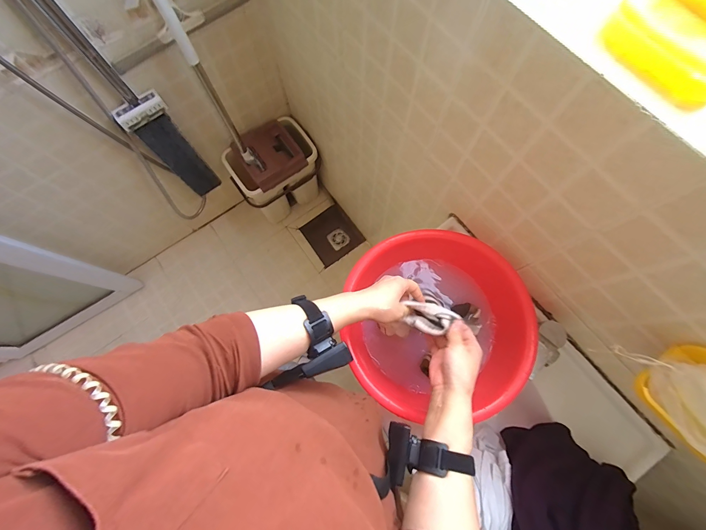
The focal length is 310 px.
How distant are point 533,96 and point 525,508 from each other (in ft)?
2.03

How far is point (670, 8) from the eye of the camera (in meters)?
0.30

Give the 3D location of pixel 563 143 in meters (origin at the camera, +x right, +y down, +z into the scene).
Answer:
(0.266, -0.154, 0.387)

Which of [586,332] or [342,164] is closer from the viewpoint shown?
[586,332]

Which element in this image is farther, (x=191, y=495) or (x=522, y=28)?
(x=522, y=28)

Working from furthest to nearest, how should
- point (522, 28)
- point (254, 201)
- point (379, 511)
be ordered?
point (254, 201) > point (522, 28) > point (379, 511)

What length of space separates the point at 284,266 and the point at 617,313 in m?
1.23

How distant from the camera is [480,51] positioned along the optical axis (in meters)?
0.40

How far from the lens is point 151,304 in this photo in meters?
1.38

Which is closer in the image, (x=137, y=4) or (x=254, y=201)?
(x=137, y=4)

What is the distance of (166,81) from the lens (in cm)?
87.7

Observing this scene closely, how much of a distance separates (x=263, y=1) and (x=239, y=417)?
1013 millimetres

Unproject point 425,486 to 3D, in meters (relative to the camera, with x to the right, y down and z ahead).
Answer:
(0.085, 0.262, 0.363)

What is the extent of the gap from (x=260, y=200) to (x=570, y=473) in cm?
118.4

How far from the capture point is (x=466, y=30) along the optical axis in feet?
1.33

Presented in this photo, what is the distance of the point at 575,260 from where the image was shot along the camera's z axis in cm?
48.5

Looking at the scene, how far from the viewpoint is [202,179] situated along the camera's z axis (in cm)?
115.7

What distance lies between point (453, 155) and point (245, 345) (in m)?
0.47

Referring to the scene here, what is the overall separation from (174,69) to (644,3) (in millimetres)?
1006

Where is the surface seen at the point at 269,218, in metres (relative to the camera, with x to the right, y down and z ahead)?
(-0.395, -0.220, 1.442)

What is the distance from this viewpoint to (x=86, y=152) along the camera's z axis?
0.89m

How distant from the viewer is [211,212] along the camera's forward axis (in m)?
1.41

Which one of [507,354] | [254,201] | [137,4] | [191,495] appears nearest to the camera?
[191,495]
